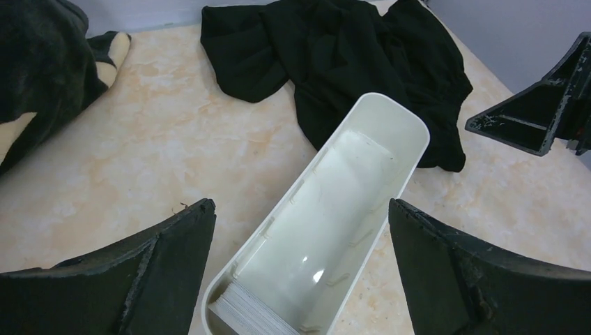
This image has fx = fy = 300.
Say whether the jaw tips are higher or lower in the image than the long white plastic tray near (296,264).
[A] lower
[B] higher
B
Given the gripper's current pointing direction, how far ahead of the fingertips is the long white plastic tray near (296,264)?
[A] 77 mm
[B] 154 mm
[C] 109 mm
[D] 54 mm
D
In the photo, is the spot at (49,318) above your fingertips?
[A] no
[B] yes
A
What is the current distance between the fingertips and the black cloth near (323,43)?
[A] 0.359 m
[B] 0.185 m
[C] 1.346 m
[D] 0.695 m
A
